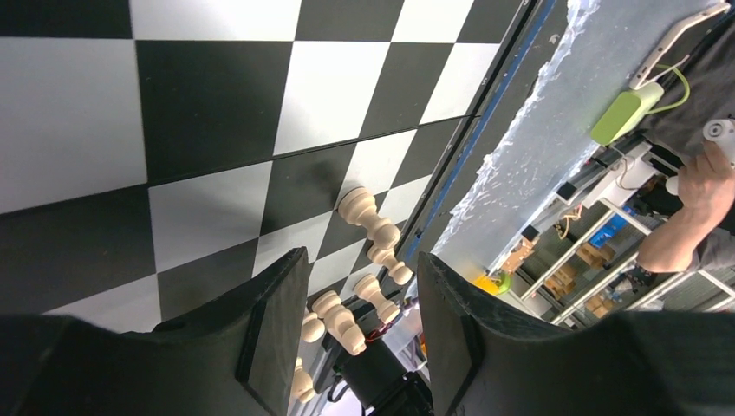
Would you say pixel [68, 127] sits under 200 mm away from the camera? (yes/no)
yes
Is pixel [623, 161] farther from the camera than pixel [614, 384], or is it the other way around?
pixel [623, 161]
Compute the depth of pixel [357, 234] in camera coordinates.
196 mm
